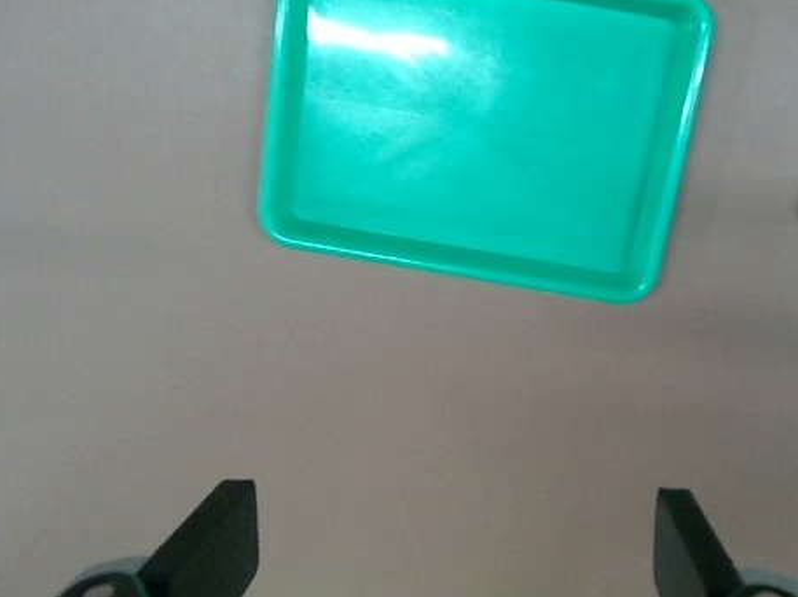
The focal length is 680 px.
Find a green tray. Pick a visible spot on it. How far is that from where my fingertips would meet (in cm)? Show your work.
Where the fingertips would meet: at (457, 527), depth ≈ 16.4 cm
Green tray: at (481, 114), depth ≈ 56.4 cm
Ahead = object depth − fingertip depth = 56.4 − 16.4 = 40.0 cm
Right of the fingertips ≈ -0.5 cm
Down from the fingertips ≈ -19.3 cm
Total distance = √(ahead² + right² + down²) = √(40.0² + (-0.5)² + (-19.3)²) = 44.4 cm
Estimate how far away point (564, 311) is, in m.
0.60
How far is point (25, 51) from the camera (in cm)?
56.1
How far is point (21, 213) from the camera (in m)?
0.59
